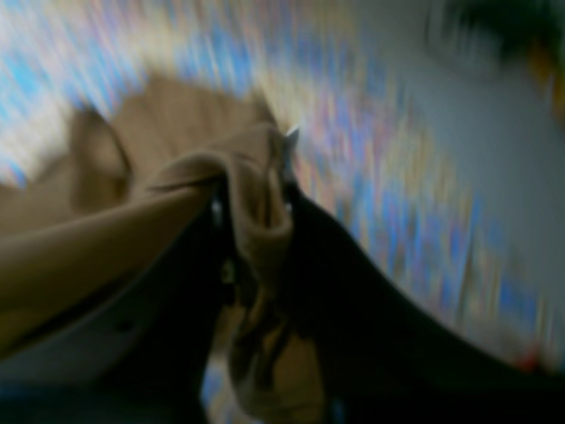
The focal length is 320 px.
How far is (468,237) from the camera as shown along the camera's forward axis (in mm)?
276

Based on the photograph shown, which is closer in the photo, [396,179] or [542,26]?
[396,179]

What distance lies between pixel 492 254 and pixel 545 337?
6.5 centimetres

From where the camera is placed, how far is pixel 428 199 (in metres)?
0.293

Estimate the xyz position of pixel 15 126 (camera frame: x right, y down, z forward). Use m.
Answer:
(-0.262, -0.084, 0.297)

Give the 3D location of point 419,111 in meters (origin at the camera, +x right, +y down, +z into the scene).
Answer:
(0.144, -0.107, 0.351)

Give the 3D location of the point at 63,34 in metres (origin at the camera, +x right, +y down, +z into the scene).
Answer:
(-0.267, -0.216, 0.373)

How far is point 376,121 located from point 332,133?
51 millimetres

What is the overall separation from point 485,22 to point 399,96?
174 millimetres

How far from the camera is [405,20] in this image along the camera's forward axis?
0.439 m

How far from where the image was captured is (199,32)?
1.292ft

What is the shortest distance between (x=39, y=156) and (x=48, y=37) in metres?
0.201

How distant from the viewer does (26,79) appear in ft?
1.083

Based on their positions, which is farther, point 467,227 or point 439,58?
point 439,58

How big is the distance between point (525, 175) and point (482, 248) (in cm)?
10.2

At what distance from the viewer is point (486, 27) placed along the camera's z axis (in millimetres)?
412

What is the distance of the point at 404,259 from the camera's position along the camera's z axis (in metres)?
0.260

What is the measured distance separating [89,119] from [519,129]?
1.407ft

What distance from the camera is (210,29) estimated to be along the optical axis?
398 millimetres

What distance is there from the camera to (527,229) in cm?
28.5
